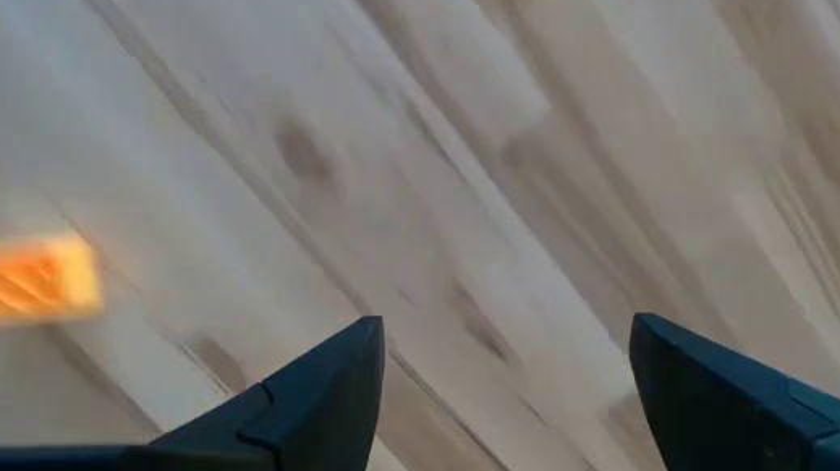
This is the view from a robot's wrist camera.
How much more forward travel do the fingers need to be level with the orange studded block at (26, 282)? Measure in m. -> 0.126 metres.
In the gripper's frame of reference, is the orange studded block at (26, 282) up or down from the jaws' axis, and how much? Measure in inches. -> Down 1.8 inches.
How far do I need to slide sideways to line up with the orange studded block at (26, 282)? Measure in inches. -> Left 8.5 inches.
